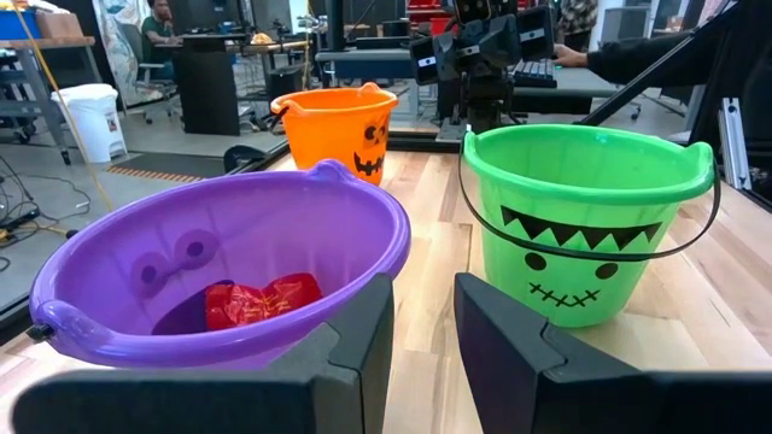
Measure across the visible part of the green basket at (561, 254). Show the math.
Physical span ~ 17.3 cm
Opposite edges: (592, 128), (592, 323)
Span in the image = 323 - 128 = 195 px
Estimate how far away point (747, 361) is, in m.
0.278
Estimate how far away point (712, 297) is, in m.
0.341
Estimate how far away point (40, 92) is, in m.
3.263
